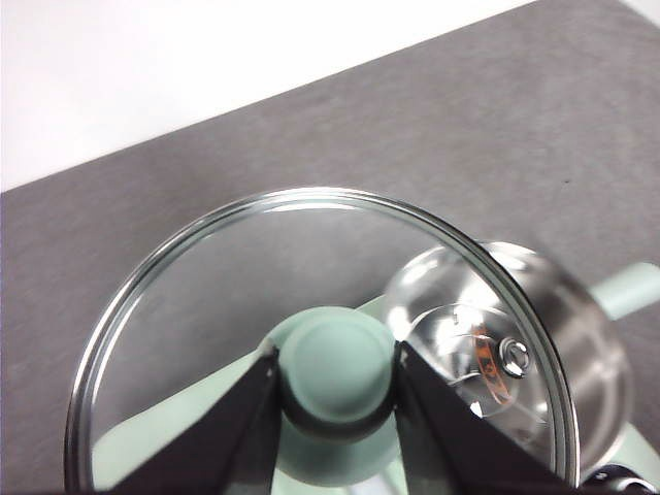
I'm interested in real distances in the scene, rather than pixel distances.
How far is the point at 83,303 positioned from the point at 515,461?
448mm

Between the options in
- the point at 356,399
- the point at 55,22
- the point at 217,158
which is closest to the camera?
the point at 356,399

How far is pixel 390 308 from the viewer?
226 millimetres

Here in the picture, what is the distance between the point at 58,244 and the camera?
18.26 inches

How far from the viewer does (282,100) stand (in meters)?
0.587

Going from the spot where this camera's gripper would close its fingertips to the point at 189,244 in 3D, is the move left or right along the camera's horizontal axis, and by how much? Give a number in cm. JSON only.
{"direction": "left", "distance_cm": 5.4}

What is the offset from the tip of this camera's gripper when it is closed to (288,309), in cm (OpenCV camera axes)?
(-4.8, 2.9, 32.0)

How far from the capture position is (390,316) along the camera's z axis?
218 millimetres

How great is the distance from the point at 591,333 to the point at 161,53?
1.474 feet

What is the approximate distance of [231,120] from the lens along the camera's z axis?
566mm

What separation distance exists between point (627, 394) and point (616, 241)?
0.279m

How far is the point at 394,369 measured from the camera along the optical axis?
113 millimetres

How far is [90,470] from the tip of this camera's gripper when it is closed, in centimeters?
8.3

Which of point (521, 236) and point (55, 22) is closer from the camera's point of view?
point (55, 22)

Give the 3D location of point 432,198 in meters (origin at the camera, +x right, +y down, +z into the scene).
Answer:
(0.106, -0.056, 0.526)

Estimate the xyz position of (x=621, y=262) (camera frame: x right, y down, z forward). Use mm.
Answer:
(301, 15, 499)

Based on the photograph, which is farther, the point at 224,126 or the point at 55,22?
the point at 224,126

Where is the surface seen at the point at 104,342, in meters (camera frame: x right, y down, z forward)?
(-0.075, 0.030, 0.151)

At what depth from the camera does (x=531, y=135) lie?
0.588 m

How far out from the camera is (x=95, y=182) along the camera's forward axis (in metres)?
0.505

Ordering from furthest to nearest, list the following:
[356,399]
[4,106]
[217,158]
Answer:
1. [217,158]
2. [4,106]
3. [356,399]

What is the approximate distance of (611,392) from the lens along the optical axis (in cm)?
28.7

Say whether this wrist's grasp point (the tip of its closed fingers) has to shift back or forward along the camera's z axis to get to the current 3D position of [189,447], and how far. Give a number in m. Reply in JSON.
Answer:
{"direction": "back", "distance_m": 0.046}

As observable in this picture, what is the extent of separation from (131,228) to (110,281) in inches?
2.38

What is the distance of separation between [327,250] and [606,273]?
293 millimetres
